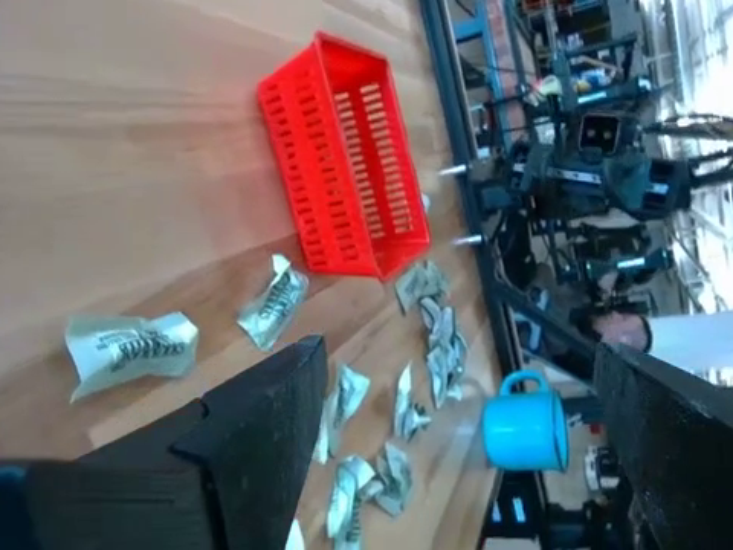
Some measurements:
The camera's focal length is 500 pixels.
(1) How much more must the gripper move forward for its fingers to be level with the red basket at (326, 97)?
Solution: 21.5 centimetres
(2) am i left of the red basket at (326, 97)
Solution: no
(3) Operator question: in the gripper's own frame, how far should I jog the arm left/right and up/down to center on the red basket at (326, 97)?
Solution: left 6.9 centimetres, up 5.8 centimetres
